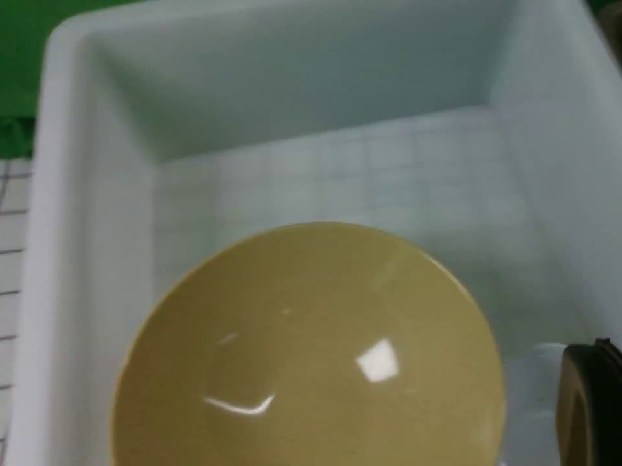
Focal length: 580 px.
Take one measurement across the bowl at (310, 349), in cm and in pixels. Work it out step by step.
True span ≈ 21.9 cm
Opposite edges: (133, 344), (495, 344)
Span in the image = 495 - 133 = 362 px
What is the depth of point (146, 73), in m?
0.489
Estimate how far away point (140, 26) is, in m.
0.459
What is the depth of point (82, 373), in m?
0.343
